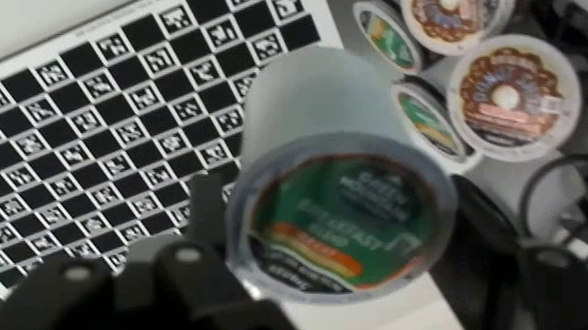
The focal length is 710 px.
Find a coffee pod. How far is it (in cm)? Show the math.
Pixel: (514, 86)
Edge pixels: (460, 135), (569, 61)
Apparent size = sqrt((569 - 460)^2 + (135 - 61)^2) = 132 px
Actual size ≈ 4.9 cm
Distance = focal length * actual size / apparent size = 710 * 4.9 / 132 = 26.4 cm
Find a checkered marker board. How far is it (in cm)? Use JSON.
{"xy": [39, 157], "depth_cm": 44.8}
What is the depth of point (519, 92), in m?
0.275
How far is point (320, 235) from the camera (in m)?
0.151
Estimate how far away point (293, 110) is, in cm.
15.4
